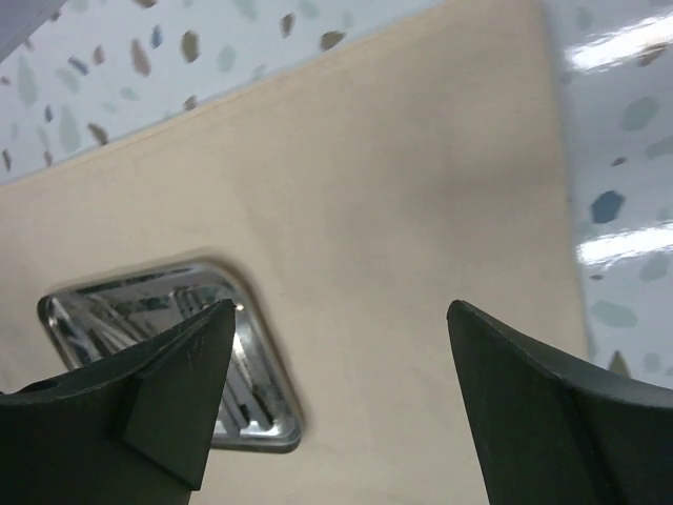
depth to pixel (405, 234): 22.7 centimeters
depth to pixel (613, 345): 20.9 centimeters
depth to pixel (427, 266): 22.9 centimeters
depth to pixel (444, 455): 27.6 centimeters
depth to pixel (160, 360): 9.0 centimeters
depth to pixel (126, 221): 30.2 centimeters
